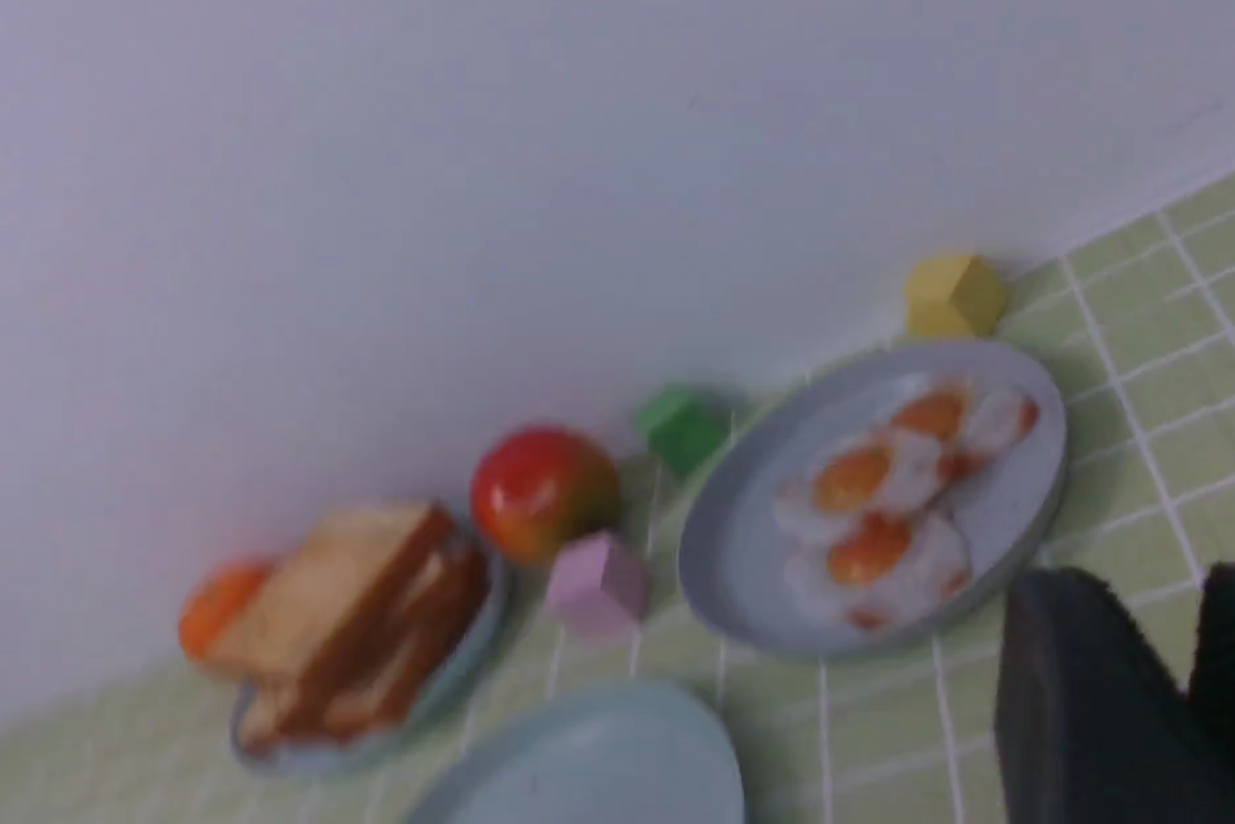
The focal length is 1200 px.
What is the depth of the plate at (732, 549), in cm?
51.6
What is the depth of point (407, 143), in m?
0.59
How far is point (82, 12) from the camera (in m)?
0.56
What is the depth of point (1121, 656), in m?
0.10
